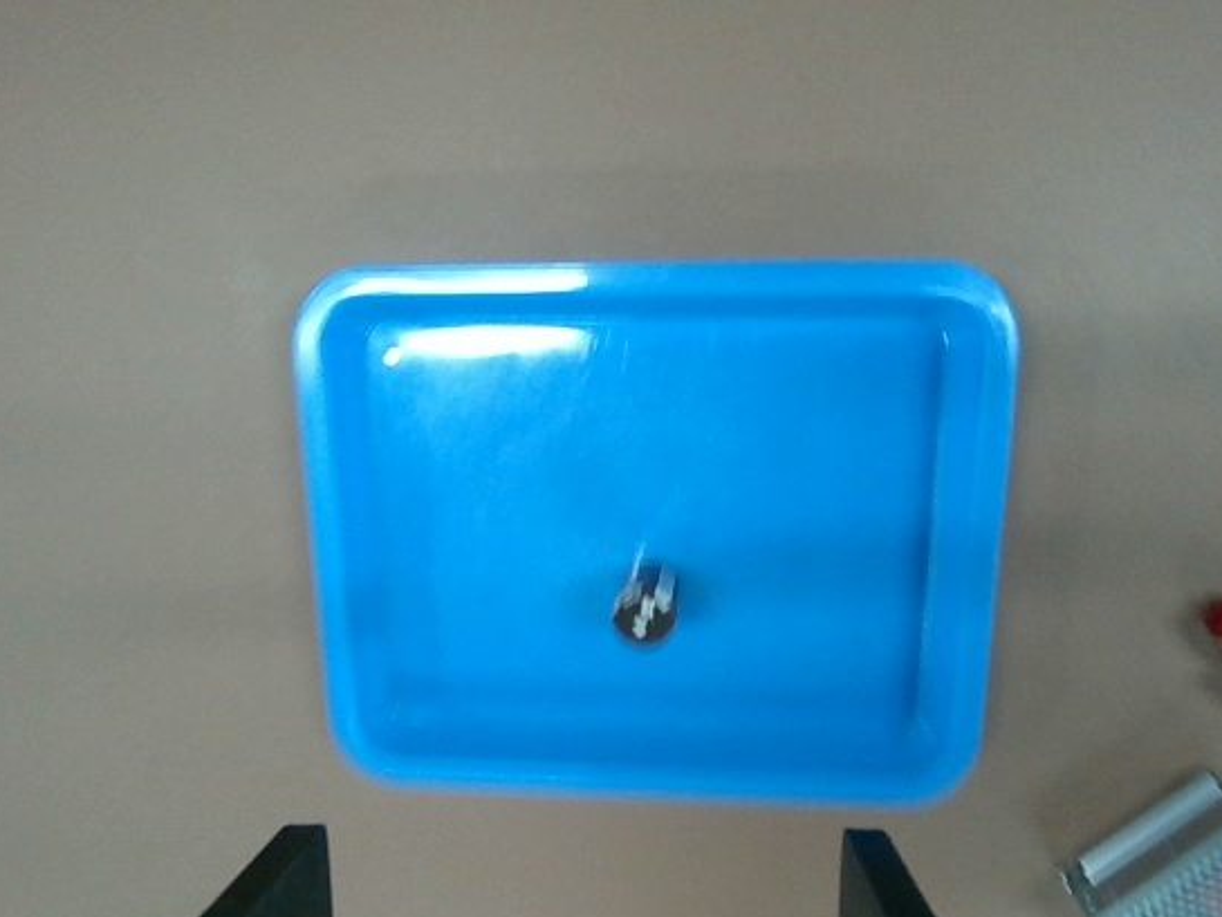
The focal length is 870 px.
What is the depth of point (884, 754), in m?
0.449
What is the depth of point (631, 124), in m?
0.395
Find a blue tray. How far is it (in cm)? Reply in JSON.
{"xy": [779, 431], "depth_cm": 42.6}
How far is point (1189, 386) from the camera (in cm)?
40.7
